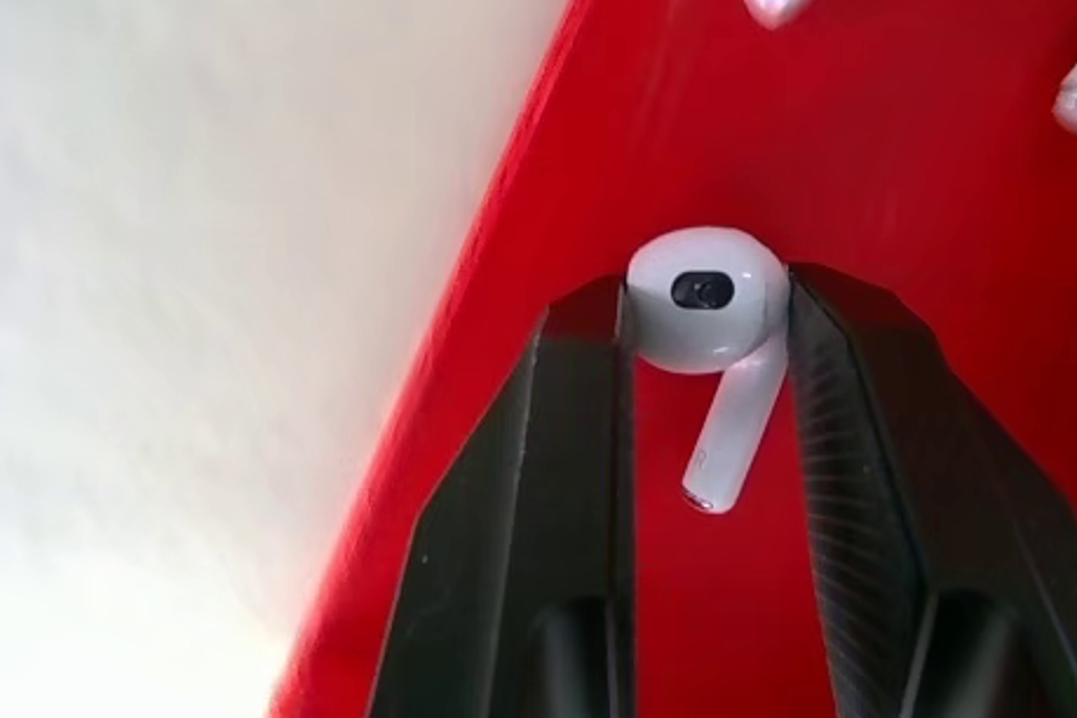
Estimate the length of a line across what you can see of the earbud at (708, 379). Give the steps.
Actual size ≈ 3.3 cm
Edges: (708, 228), (708, 512)
Size in pixels = 512 − 228 = 284 px
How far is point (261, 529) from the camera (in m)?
0.110
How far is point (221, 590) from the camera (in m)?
0.111
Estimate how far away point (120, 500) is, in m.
0.108
